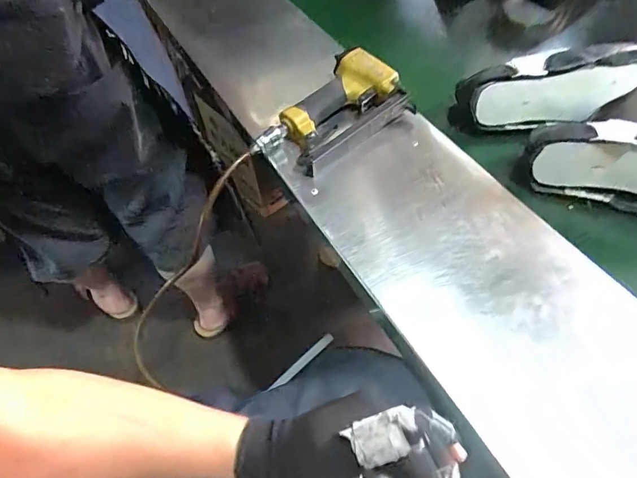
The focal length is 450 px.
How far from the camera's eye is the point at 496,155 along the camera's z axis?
0.649 meters

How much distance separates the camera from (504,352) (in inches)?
17.66

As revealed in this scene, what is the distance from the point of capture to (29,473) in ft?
1.017

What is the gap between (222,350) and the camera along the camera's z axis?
4.040 feet

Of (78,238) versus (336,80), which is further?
(78,238)

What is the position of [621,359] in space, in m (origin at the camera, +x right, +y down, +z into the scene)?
(0.287, 0.114, 0.426)

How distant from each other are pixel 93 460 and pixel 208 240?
66.2cm

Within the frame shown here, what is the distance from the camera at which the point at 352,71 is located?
2.062 ft

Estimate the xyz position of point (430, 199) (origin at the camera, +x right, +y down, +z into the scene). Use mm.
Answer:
(138, -49, 554)

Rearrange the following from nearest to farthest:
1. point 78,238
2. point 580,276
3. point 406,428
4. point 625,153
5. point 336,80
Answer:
1. point 406,428
2. point 580,276
3. point 625,153
4. point 336,80
5. point 78,238

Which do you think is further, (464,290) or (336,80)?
(336,80)

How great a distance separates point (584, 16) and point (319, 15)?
0.649 meters

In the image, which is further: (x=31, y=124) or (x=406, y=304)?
(x=31, y=124)

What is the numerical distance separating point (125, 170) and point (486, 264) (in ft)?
1.957

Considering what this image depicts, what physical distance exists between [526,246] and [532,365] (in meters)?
0.135

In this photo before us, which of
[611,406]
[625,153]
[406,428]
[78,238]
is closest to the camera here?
[406,428]

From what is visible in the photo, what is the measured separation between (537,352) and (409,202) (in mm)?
217

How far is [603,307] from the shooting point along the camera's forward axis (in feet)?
1.463

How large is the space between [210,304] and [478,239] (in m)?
0.813

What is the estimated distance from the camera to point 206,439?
1.017ft

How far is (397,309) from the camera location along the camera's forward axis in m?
0.477

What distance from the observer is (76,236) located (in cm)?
86.4

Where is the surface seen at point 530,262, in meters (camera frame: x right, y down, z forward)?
(0.231, 0.026, 0.489)
